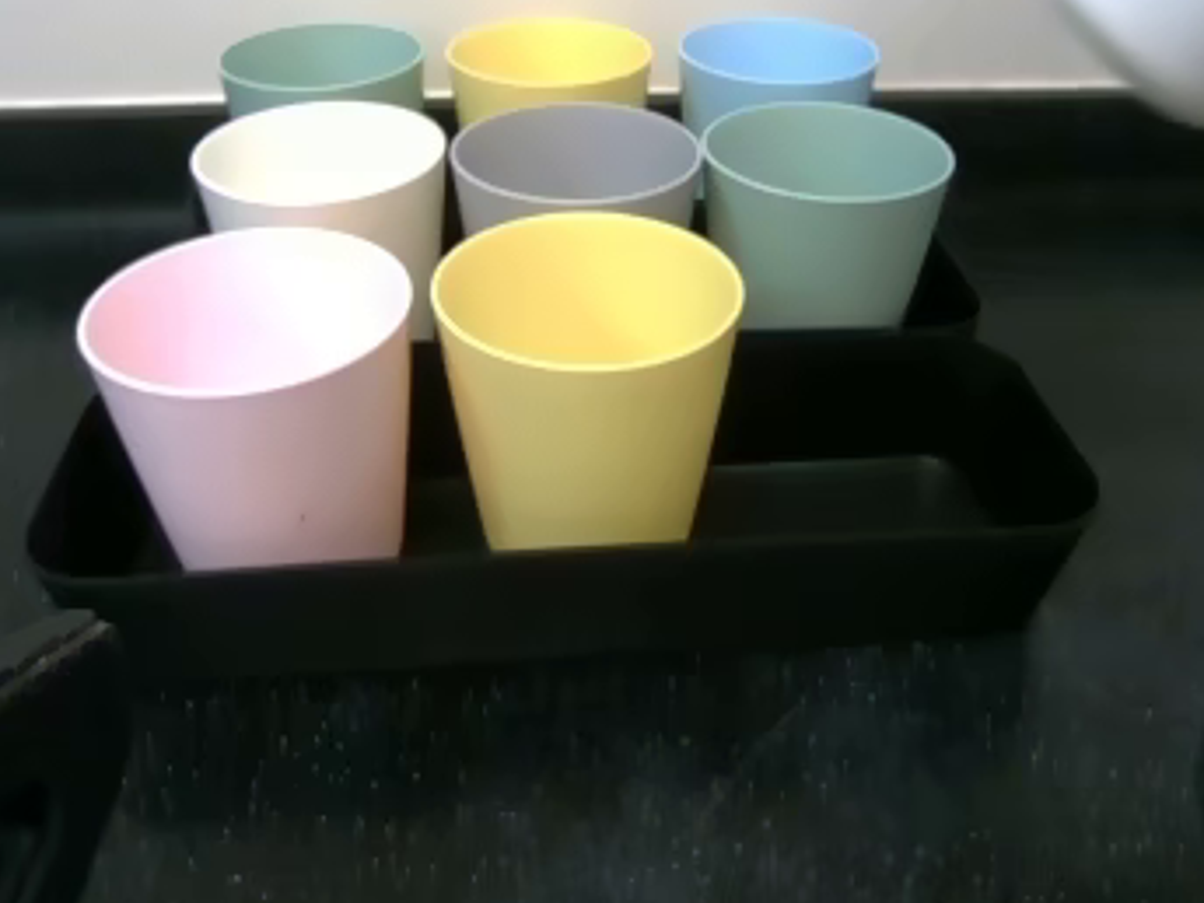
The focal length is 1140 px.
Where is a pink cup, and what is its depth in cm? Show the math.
Location: (246, 348)
Edges: (239, 233), (261, 565)
Apparent span = sqrt((261 - 239)**2 + (565 - 233)**2) = 333 px
Actual span ~ 8.6 cm
Distance from the camera = focal length * actual span / apparent span = 1140 * 8.6 / 333 = 29.4 cm
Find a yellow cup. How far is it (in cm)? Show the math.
Location: (586, 299)
Edges: (583, 216), (601, 545)
Apparent span = sqrt((601 - 583)**2 + (545 - 216)**2) = 329 px
Actual span ~ 8.7 cm
Distance from the camera = focal length * actual span / apparent span = 1140 * 8.7 / 329 = 30.1 cm
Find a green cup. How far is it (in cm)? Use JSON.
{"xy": [813, 145], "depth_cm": 39.4}
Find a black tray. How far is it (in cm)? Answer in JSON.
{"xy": [897, 498], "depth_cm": 34.8}
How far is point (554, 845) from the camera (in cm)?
24.8
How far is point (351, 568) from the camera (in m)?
0.263
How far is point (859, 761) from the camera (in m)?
0.268
